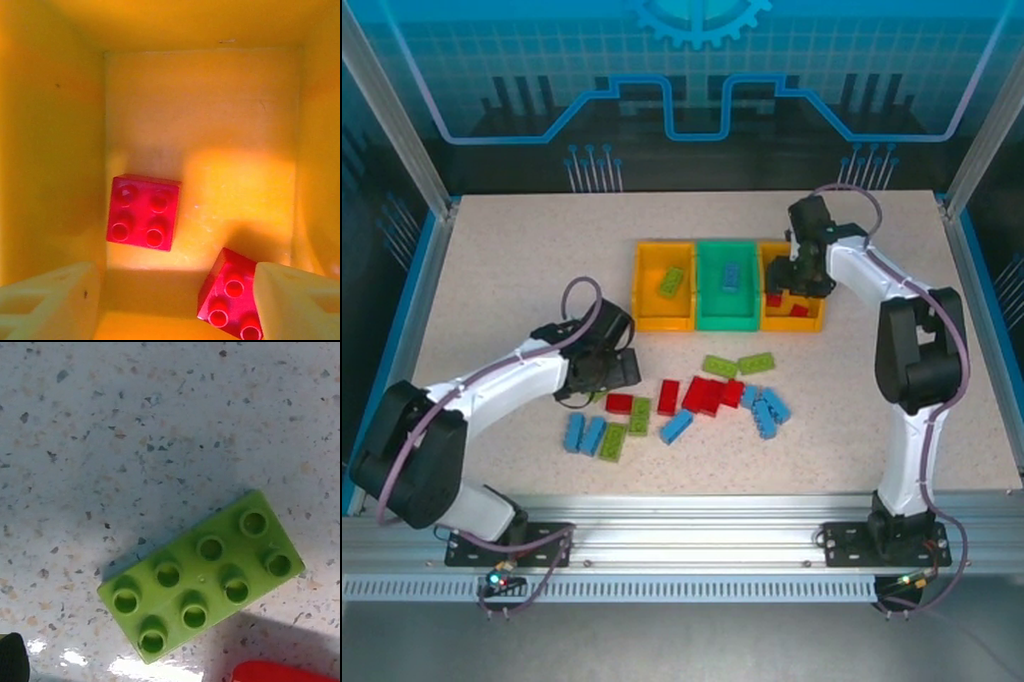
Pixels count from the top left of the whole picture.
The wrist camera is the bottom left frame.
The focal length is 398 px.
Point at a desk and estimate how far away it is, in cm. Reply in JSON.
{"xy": [90, 390], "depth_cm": 13.2}
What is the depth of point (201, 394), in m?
0.134
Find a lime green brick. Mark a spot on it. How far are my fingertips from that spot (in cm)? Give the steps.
Where the fingertips would meet: at (217, 657), depth ≈ 9.3 cm
Lime green brick: at (201, 573), depth ≈ 13.1 cm
Ahead = object depth − fingertip depth = 13.1 − 9.3 = 3.8 cm
Right of the fingertips ≈ -0.4 cm
Down from the fingertips ≈ -1.4 cm
Total distance = √(ahead² + right² + down²) = √(3.8² + (-0.4)² + (-1.4)²) = 4.1 cm
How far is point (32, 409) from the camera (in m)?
0.132
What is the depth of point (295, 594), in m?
0.143
